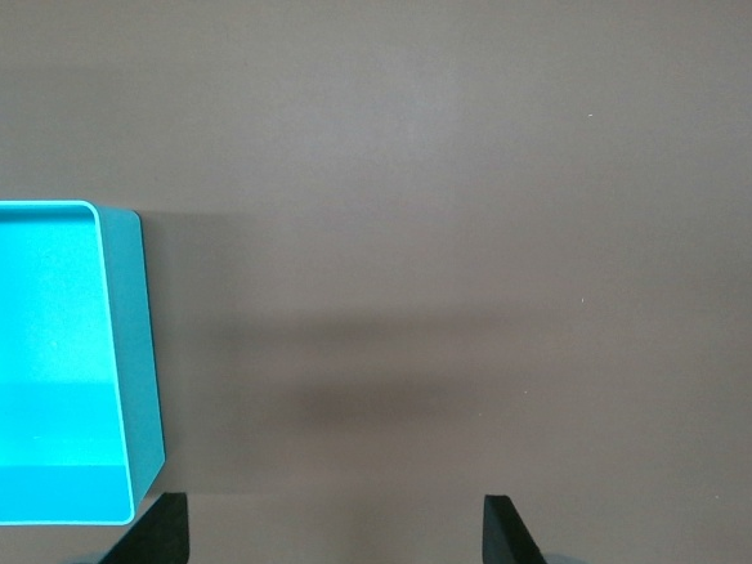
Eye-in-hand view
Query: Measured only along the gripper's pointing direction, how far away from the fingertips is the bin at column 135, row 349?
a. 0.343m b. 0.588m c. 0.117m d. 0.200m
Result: a. 0.343m
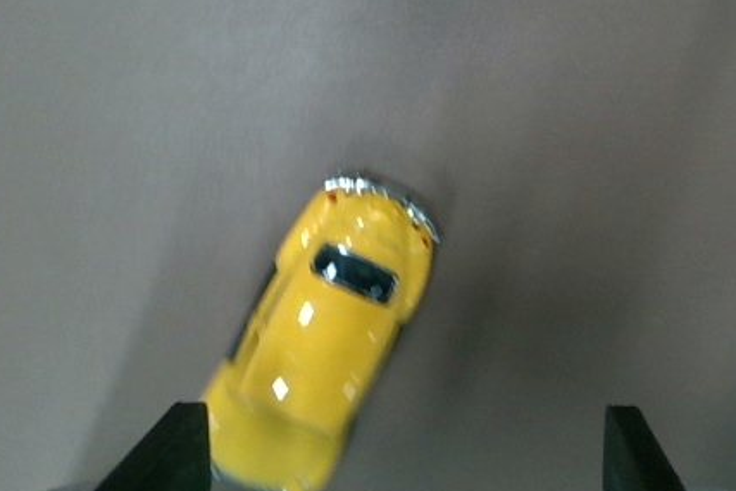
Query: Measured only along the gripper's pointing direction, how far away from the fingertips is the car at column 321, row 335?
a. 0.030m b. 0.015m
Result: b. 0.015m
